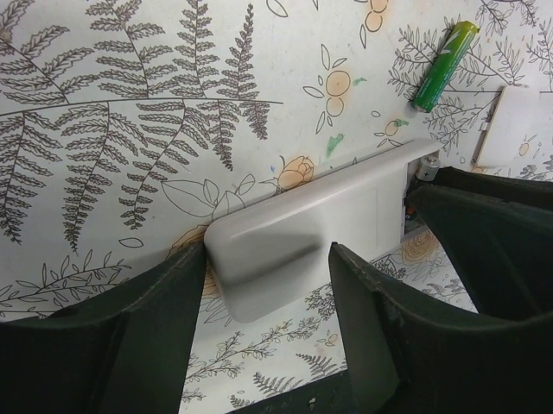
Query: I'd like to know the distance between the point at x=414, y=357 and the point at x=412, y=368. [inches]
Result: Approx. 0.1 in
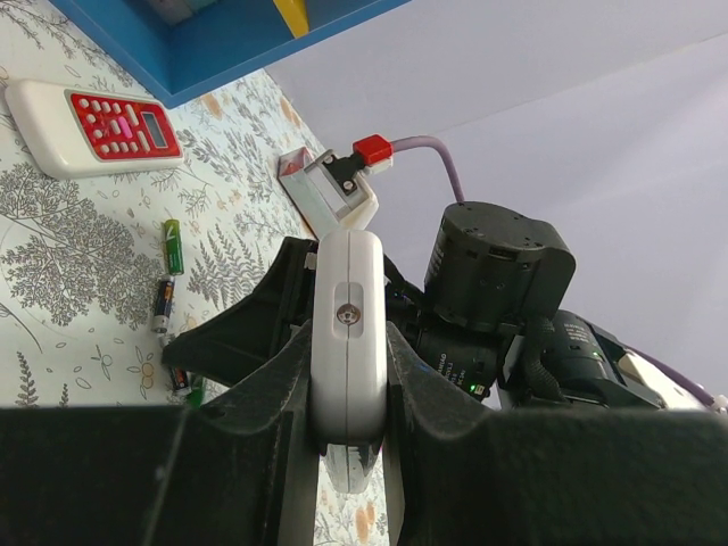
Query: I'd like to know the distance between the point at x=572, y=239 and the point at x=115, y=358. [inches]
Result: Approx. 30.4 in
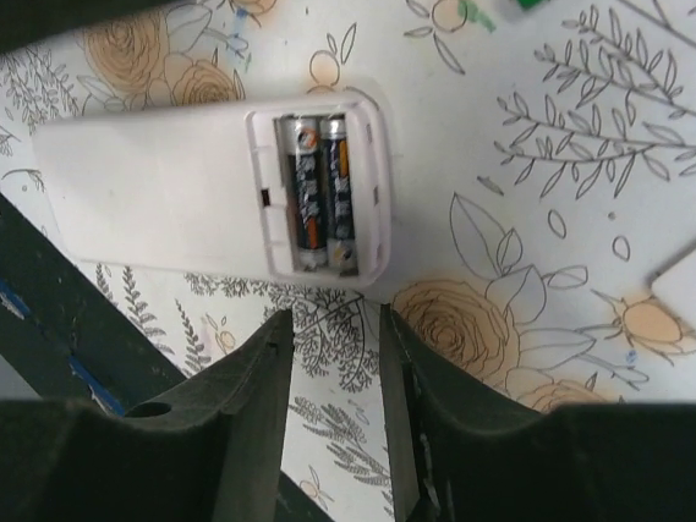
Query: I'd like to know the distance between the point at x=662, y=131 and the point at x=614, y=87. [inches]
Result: Approx. 0.5 in
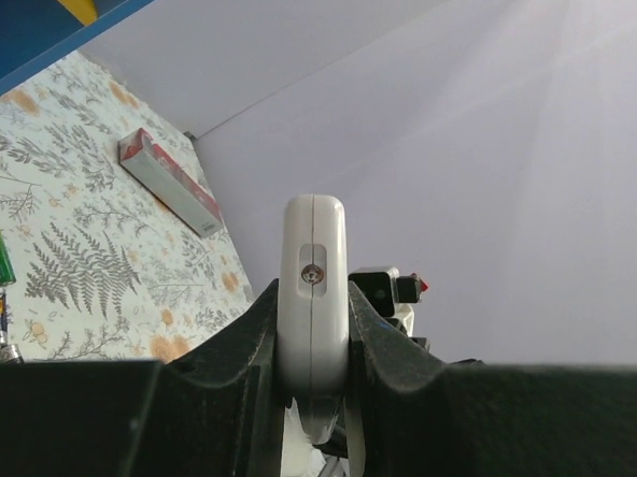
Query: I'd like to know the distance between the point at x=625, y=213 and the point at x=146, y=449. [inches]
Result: Approx. 36.3 in
